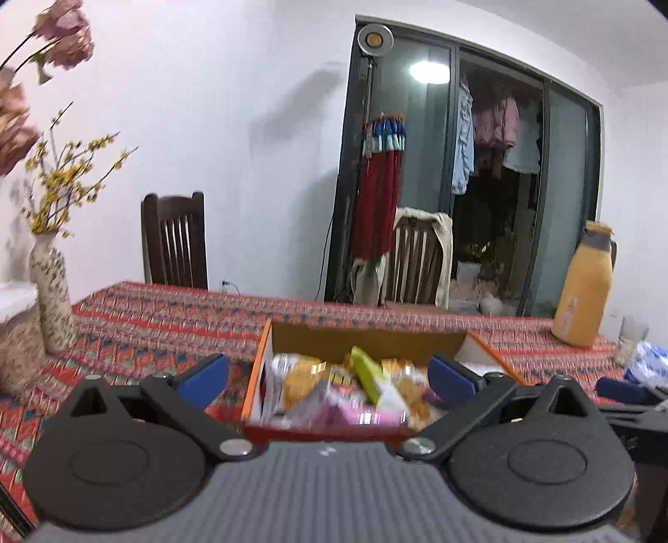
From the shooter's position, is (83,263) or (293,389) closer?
(293,389)

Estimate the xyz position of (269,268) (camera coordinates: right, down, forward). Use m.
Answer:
(-0.413, -0.018, 1.995)

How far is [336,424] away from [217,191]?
1377 millimetres

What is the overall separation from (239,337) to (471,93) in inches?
121.31

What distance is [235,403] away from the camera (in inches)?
13.73

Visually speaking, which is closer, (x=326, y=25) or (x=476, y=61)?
(x=326, y=25)

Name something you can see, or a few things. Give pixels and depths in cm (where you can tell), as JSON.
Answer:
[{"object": "table", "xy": [166, 322], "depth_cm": 52.9}, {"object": "green-yellow packet", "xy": [367, 372], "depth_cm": 36.7}, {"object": "lidded jar", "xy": [15, 335]}, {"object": "pink packet", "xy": [363, 416], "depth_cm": 24.6}, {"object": "yellow thermos jug", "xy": [583, 288], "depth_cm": 58.7}, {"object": "open orange-edged cardboard box", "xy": [257, 368], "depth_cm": 31.2}]

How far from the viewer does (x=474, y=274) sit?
3.72m

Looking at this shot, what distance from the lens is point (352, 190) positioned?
1.82 metres

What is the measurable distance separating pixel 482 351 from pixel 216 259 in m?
1.36

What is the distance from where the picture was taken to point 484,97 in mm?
2468

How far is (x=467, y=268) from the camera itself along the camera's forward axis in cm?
372.0

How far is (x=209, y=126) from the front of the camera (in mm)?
1152

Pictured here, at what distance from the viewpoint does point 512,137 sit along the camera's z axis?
2.32m

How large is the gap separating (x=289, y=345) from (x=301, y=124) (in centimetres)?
171.2

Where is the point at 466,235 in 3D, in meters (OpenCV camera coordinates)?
(1.652, -0.452, 3.658)

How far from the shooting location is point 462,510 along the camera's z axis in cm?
3.8

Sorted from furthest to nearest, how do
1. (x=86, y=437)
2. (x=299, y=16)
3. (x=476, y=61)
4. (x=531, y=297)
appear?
1. (x=531, y=297)
2. (x=476, y=61)
3. (x=299, y=16)
4. (x=86, y=437)
